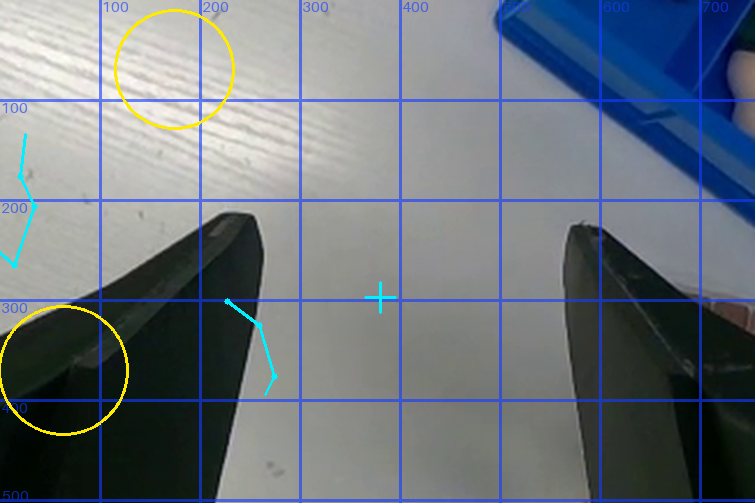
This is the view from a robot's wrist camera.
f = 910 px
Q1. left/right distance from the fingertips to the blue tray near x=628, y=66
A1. Right 3.1 inches.

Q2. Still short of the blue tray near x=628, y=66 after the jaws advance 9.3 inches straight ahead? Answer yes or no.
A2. No.

